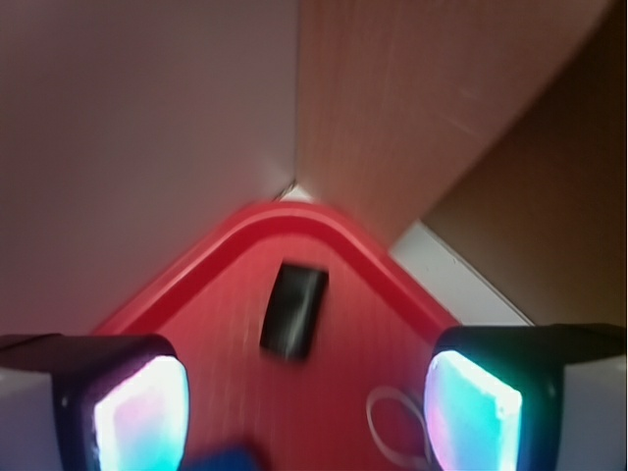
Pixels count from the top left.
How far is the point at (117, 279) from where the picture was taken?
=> 15.6 cm
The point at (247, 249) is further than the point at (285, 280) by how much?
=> 5.1 cm
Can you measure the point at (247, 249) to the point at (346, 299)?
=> 6.6 cm
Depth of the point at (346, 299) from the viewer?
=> 18.9 cm
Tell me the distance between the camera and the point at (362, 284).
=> 19.2 cm
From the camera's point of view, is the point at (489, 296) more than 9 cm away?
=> Yes
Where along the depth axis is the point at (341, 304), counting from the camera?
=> 18.8 cm
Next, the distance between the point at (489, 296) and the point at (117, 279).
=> 21.4 cm
